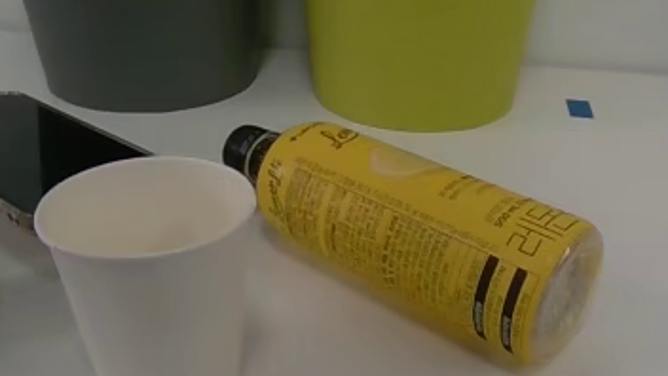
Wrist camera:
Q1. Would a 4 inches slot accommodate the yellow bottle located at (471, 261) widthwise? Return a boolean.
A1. True

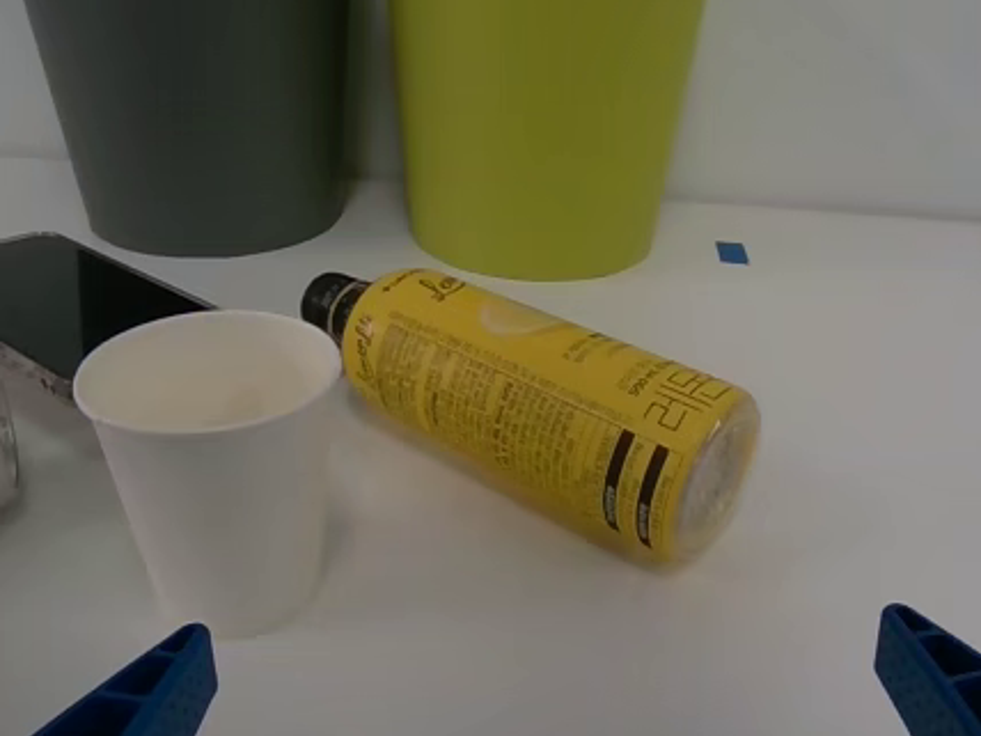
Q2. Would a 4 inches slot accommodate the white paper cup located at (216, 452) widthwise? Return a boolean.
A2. True

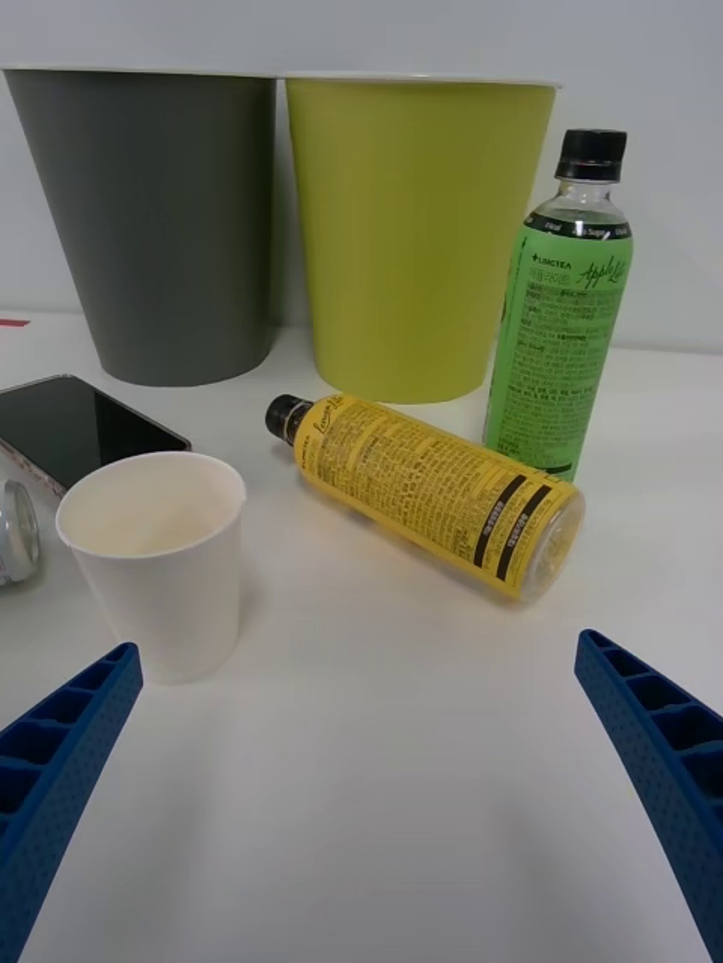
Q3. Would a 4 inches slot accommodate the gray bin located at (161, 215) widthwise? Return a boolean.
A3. False

